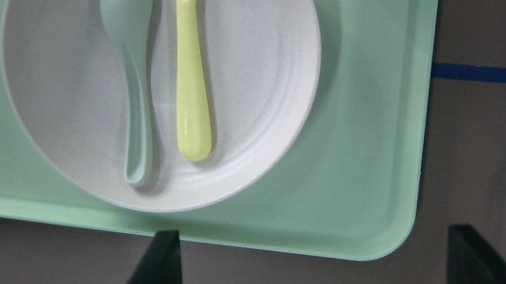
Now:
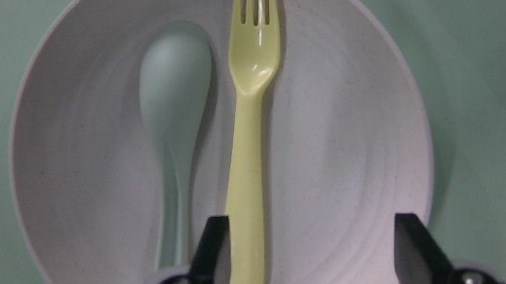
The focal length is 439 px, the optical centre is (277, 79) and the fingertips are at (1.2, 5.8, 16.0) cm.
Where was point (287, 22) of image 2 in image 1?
out of view
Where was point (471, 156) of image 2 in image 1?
[353, 32]
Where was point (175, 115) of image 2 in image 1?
[129, 21]
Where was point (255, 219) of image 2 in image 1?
[200, 95]
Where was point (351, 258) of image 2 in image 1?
[274, 114]
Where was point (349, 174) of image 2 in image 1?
[267, 54]
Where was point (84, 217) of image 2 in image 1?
[67, 112]
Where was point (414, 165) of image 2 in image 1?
[310, 38]
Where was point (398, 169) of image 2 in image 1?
[300, 44]
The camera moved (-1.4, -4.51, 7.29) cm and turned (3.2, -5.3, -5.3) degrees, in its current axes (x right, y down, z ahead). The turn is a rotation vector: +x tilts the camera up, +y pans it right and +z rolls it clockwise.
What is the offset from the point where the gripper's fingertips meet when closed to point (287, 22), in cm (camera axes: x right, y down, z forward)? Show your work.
Match in image 1: out of view, so can't triangulate
Depth by eye ≈ 21.3 cm
Right of the camera = (x - centre x) * depth / focal length = (287 - 277) * 21.3 / 439 = 0.5 cm
Down from the camera = (y - centre y) * depth / focal length = (22 - 79) * 21.3 / 439 = -2.8 cm
From the fingertips = (right, down, depth) - fingertips = (0.5, -2.8, 21.3) - (1.2, 5.8, 16.0) = (-0.7, -8.6, 5.3) cm
If I closed now, would that point be between the fingertips? no
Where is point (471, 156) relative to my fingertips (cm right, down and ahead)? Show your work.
Match in image 1: (353, 32)
Lens distortion: small
With the camera's turn undone = (353, 32) rotated by (-3.2, 5.3, 5.3) degrees = (398, 65)
Shift in y = 65 - 156 = -91 px
Pixels from centre = 65 - 79 = -14 px
Depth = (focal length * move down - pixels from centre * move ahead) / shift = (439 * (-4.51) - (-14) * 7.29) / (-91) = (-1979.89 - (-102.06)) / (-91) = -1877.83 / (-91) = 20.6 cm
Right of the camera = (x - centre x) * depth / focal length = (471 - 277) * 20.6 / 439 = 9.1 cm
Down from the camera = (y - centre y) * depth / focal length = (156 - 79) * 20.6 / 439 = 3.6 cm
From the fingertips = (right, down, depth) - fingertips = (9.1, 3.6, 20.6) - (1.2, 5.8, 16.0) = (7.9, -2.2, 4.6) cm
If I closed now, would that point be between the fingertips? no
